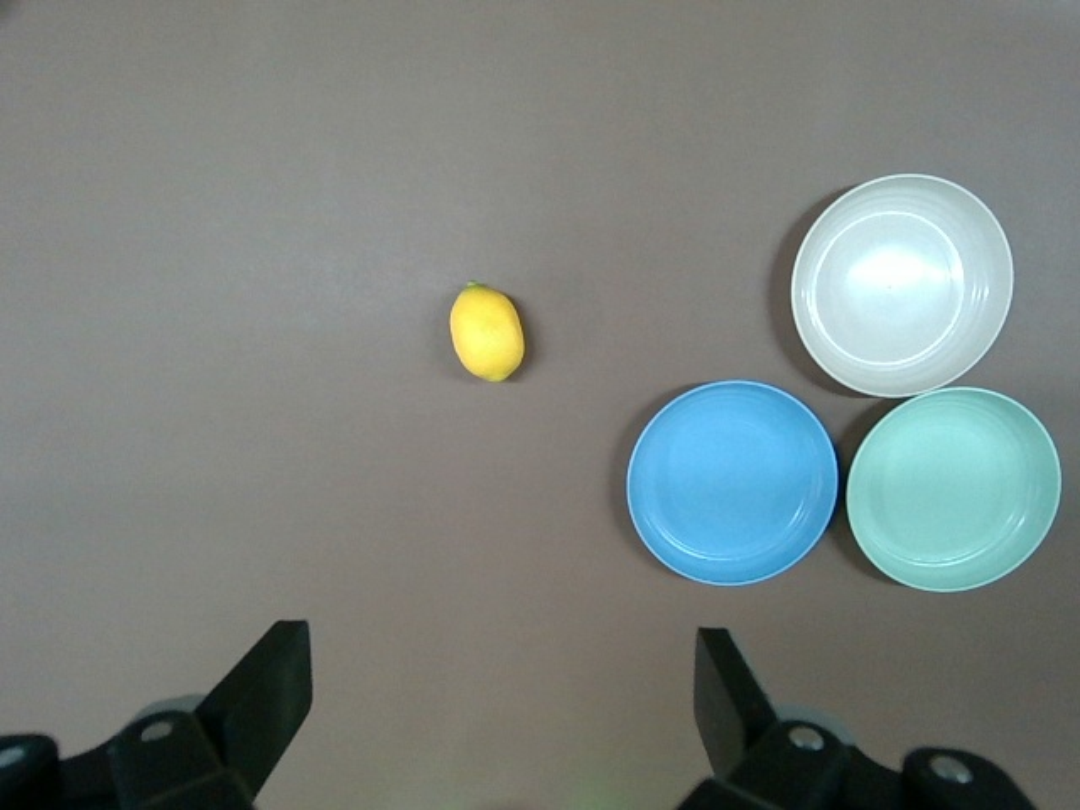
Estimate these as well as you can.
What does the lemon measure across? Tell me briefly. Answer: About 6.2 cm.
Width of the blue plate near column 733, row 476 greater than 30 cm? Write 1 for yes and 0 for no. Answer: 0
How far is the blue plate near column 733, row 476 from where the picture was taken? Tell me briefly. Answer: The camera is 63.0 cm from the blue plate near column 733, row 476.
